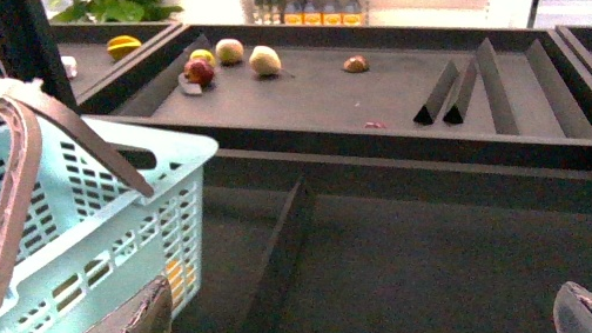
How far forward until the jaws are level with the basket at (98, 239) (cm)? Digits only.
23.9
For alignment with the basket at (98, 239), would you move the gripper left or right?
left
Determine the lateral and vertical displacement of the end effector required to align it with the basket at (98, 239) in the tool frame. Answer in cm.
left by 19.8 and down by 15.9
